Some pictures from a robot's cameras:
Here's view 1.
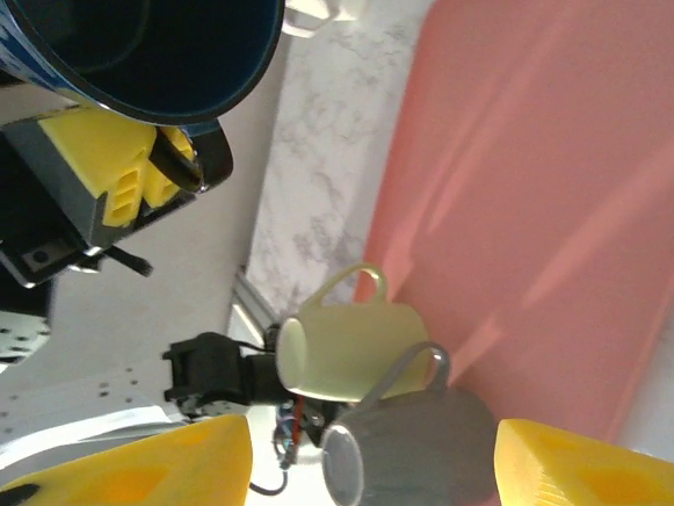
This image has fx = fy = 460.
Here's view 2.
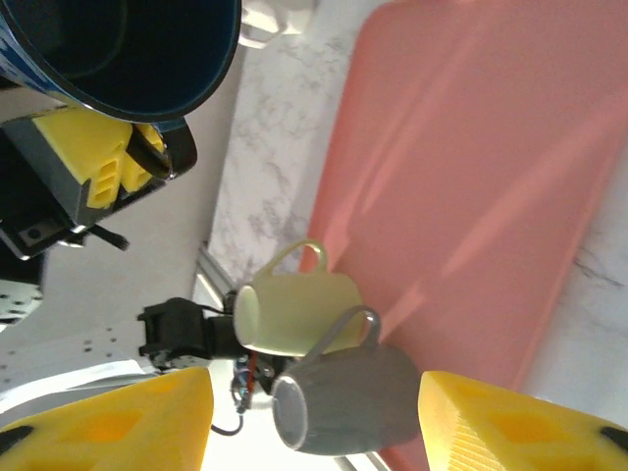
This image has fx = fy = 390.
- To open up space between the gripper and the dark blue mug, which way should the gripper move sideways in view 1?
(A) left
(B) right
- B
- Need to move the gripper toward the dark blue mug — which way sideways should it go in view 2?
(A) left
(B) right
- A
